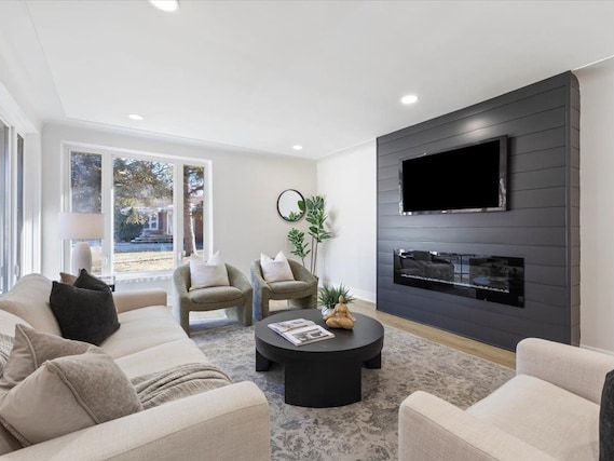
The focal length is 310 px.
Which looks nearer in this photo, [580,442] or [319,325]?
[580,442]

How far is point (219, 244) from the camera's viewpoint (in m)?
5.10

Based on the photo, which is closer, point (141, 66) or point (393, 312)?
point (141, 66)

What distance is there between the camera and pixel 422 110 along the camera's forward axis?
11.2 feet

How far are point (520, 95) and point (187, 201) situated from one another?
14.7ft

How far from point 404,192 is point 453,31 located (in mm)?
2088

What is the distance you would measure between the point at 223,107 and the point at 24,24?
1.59 meters

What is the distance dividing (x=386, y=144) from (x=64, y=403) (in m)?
4.16

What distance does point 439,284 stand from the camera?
3.52 m

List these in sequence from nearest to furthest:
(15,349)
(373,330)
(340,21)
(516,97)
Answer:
(15,349) → (340,21) → (373,330) → (516,97)

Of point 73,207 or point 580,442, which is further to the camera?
point 73,207

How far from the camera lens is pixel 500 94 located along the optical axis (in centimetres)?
297

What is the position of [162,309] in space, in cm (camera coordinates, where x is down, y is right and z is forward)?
(67, -123, 273)

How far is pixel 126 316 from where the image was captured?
2.51m

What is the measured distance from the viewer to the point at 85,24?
2.09 m

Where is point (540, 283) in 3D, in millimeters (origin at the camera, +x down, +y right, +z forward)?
(469, 2072, 2704)

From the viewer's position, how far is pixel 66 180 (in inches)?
164

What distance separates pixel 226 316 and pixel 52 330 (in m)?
2.35

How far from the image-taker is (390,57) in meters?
2.38

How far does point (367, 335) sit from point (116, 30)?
2.70 m

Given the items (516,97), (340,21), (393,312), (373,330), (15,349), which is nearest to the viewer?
(15,349)

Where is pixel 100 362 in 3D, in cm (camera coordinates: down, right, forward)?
(41, -64, 100)

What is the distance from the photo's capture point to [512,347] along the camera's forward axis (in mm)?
2880
